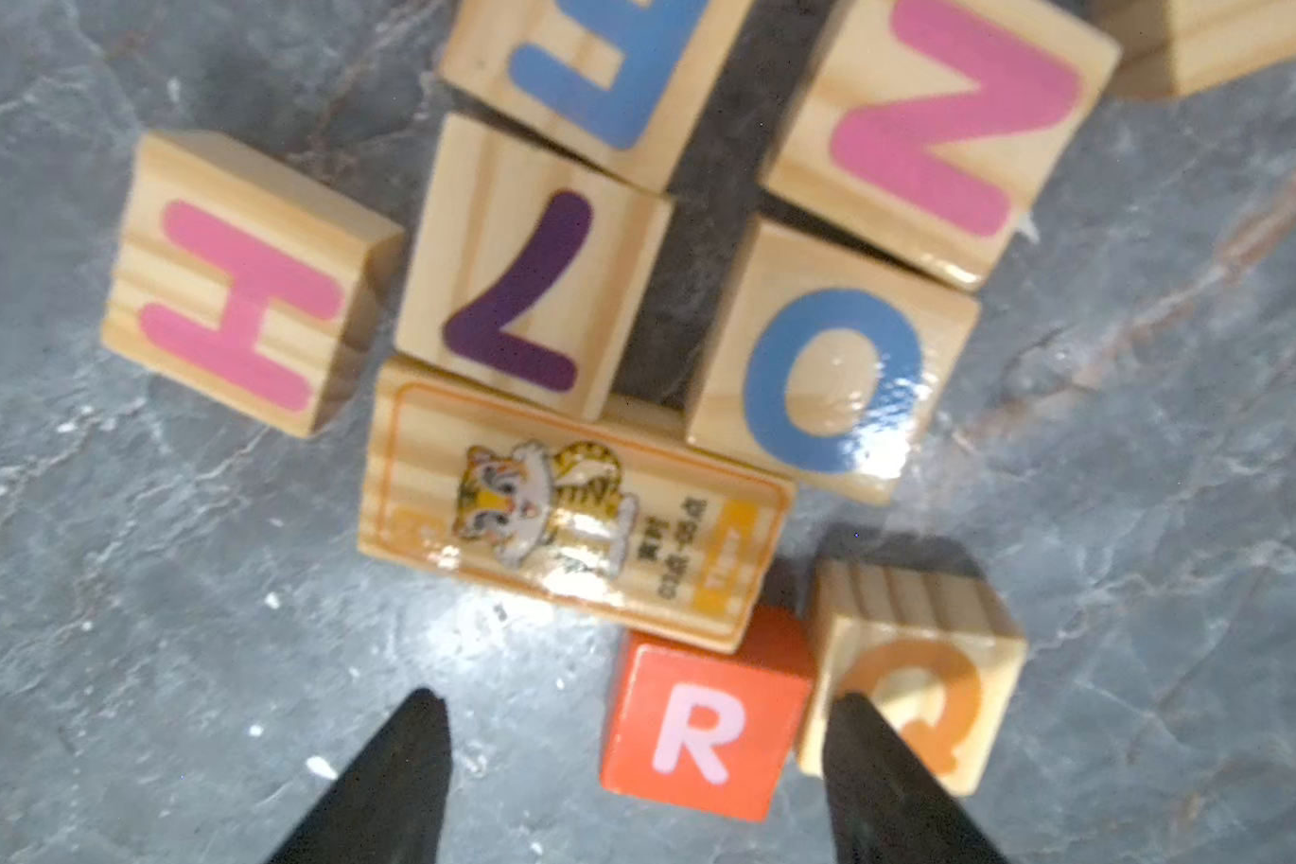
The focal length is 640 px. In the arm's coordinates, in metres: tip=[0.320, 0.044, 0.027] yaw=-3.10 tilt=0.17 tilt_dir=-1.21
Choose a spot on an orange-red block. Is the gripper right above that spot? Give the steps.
Orange-red block: at (707, 716)
Where the gripper would land: (651, 691)
Offset right in the image ≈ 0.009 m
Offset up in the image ≈ -0.004 m
Image right, in the arm's axes = (cos(yaw), sin(yaw)) = (cos(-3.10), sin(-3.10)) = (-0.999, -0.042)
Image up, in the arm's axes = (-sin(yaw), cos(yaw)) = (0.042, -0.999)
Move = offset right * image right + offset up * image up = 0.009 * (-0.999, -0.042) + (-0.004) * (0.042, -0.999) = (-0.009, 0.004) m
New position = tip + move = (0.320, 0.044) + (-0.009, 0.004) = (0.311, 0.048) m
Distance to move = sqrt((-0.009)^2 + 0.004^2) = 0.010 m
Lined up (within 0.02 m)? 0.010 < 0.02, so yes
